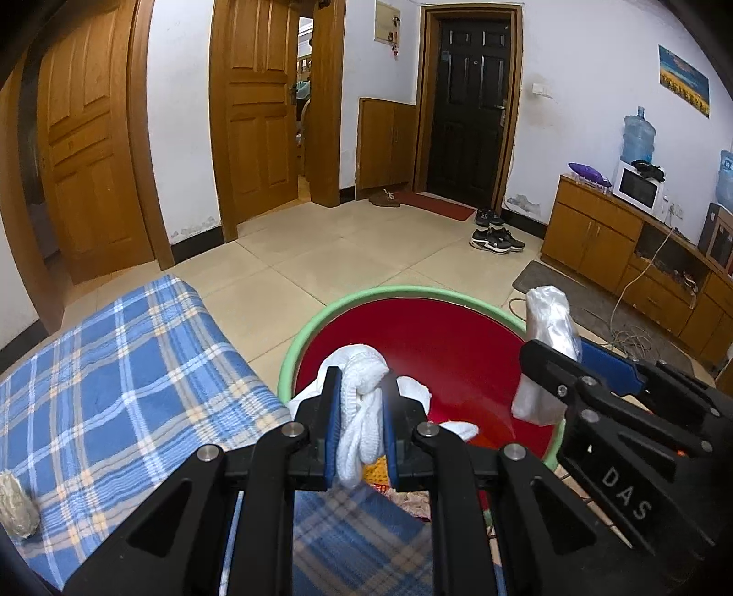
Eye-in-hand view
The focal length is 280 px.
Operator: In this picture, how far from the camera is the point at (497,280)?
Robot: About 135cm
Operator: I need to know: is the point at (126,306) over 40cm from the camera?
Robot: No
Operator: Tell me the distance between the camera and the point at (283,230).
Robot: About 176cm
